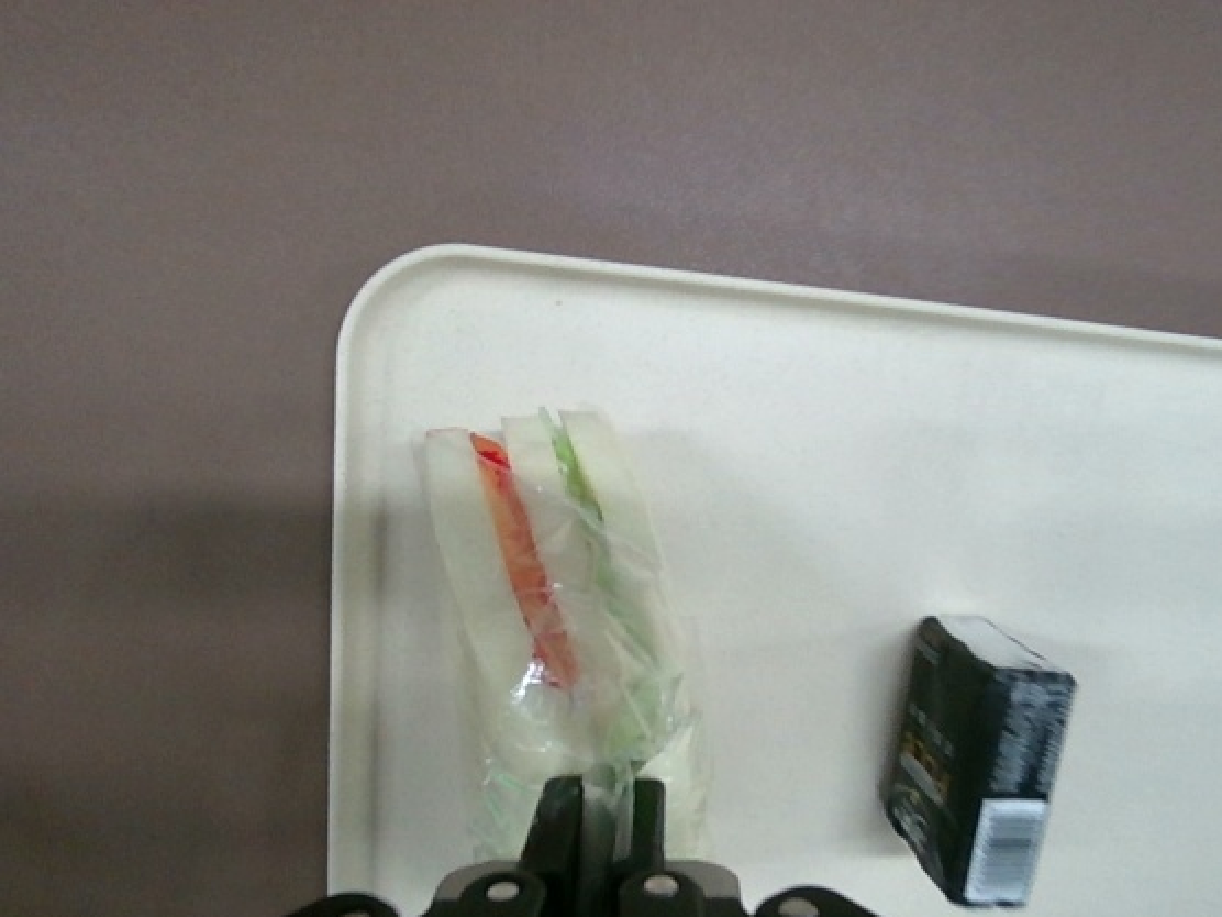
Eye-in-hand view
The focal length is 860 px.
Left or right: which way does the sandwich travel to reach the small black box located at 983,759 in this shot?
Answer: right
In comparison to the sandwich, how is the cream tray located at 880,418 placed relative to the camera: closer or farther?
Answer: farther
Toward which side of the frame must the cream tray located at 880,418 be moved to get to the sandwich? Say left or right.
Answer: left
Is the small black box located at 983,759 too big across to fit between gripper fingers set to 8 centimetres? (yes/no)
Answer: No
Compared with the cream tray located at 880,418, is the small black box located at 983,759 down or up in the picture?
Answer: down
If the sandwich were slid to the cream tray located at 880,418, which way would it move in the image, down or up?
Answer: up
